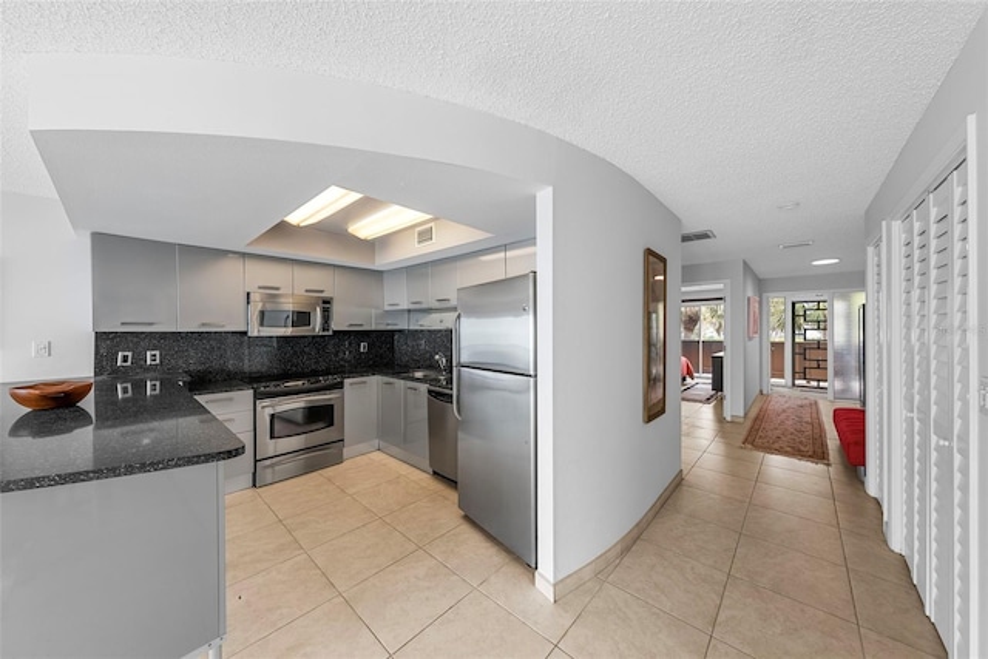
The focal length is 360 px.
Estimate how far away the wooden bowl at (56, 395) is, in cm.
168.8
